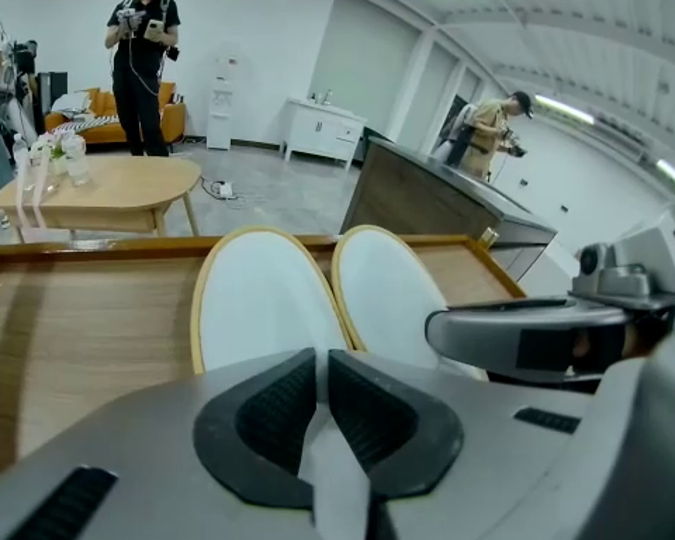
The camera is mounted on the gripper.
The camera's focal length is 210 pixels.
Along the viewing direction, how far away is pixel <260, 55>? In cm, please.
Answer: 171
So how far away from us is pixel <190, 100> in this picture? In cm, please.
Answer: 178
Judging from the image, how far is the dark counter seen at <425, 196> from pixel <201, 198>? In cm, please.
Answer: 151
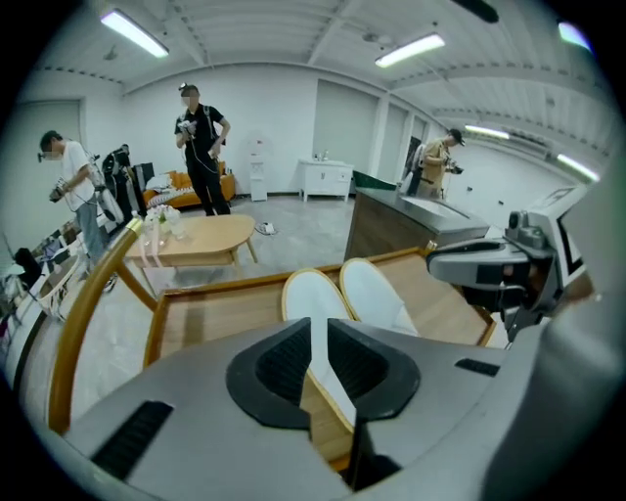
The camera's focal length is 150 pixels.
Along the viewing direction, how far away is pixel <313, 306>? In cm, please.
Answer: 23
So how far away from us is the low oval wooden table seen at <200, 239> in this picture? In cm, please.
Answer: 74
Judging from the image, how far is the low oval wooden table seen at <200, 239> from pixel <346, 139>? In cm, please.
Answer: 341
